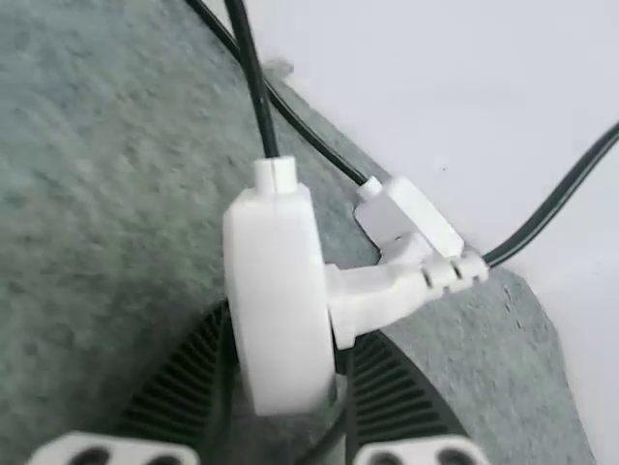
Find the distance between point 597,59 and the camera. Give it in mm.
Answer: I'd estimate 259mm.
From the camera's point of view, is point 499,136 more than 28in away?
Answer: no
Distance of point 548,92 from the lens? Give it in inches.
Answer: Looks like 10.9in.
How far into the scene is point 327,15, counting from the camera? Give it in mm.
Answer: Estimated at 243mm.
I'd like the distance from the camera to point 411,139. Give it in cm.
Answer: About 30.2cm.
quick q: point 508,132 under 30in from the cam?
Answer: yes
